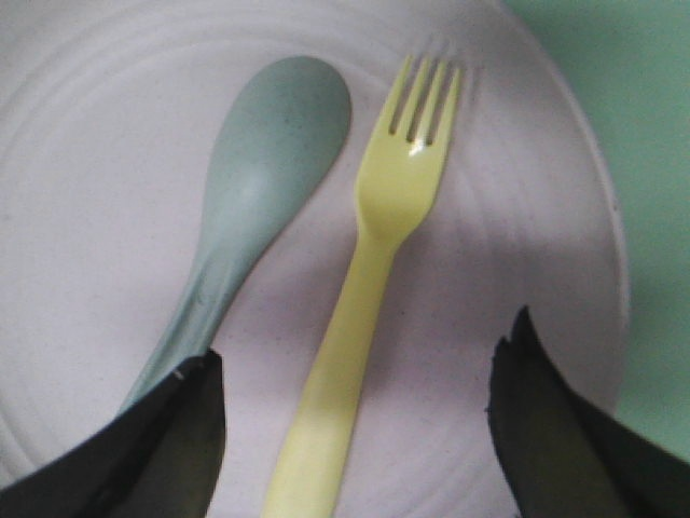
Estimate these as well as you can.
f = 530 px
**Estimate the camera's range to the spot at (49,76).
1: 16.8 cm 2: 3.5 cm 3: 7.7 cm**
1

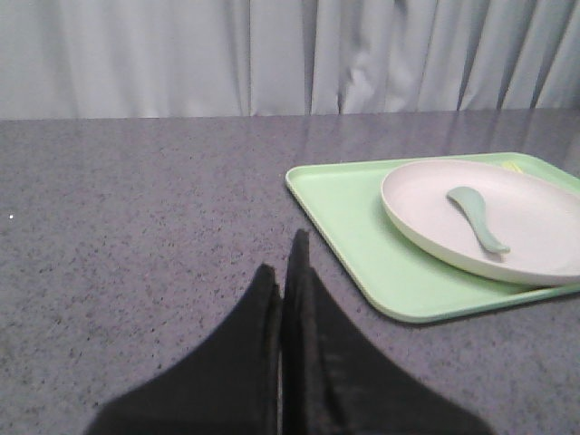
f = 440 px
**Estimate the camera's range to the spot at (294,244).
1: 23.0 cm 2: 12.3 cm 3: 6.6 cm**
2

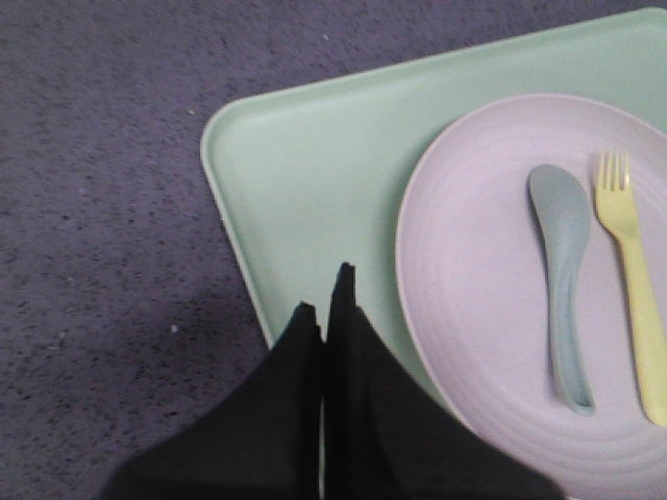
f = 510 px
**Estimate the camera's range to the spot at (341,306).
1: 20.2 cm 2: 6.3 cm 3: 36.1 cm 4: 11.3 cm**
4

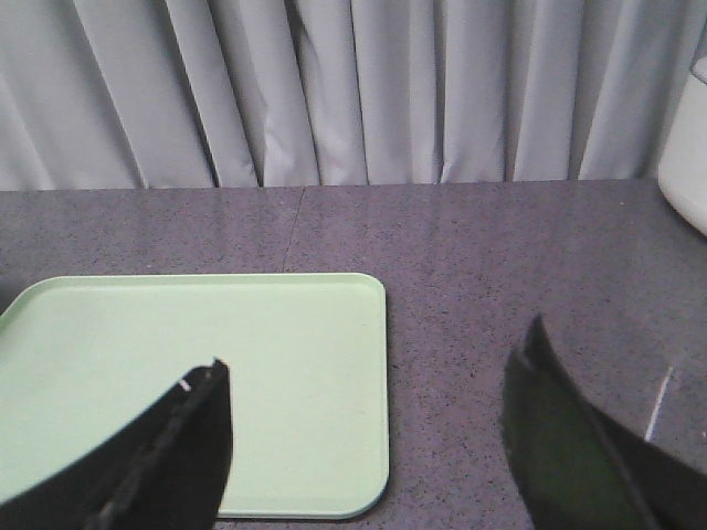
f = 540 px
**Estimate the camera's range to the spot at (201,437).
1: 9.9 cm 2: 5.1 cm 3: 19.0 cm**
1

